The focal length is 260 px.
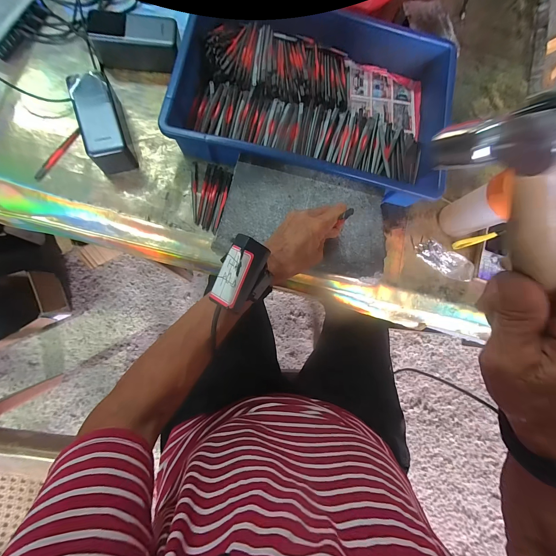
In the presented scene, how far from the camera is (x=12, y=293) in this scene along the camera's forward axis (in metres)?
0.733

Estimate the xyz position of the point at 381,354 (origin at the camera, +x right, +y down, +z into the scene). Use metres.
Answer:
(0.191, 0.141, 0.480)

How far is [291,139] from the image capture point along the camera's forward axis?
418mm

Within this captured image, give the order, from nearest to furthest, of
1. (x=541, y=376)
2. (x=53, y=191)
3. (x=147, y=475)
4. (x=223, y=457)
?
(x=541, y=376) < (x=147, y=475) < (x=223, y=457) < (x=53, y=191)

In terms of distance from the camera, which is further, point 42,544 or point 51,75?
point 51,75

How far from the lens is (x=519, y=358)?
0.143 m

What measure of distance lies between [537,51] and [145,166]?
81.3 centimetres

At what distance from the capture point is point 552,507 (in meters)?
0.207

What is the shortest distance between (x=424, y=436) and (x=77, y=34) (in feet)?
4.563

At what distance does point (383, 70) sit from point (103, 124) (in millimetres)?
488

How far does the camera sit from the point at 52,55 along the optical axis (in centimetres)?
40.8

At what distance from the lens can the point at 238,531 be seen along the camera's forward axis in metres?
0.177

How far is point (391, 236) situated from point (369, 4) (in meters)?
0.381

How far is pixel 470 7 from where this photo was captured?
526 mm

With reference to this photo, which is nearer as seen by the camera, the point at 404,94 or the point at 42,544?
the point at 42,544

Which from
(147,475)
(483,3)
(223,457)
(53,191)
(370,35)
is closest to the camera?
(147,475)

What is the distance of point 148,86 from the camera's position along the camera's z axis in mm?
432

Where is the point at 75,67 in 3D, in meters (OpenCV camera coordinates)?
(-0.321, -0.335, 0.406)

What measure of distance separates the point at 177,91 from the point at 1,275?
0.749 metres

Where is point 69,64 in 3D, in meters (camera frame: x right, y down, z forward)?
(-0.330, -0.339, 0.406)

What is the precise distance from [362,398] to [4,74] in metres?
0.787

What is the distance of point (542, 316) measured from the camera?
13.5cm

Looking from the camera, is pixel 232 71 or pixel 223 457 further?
pixel 232 71
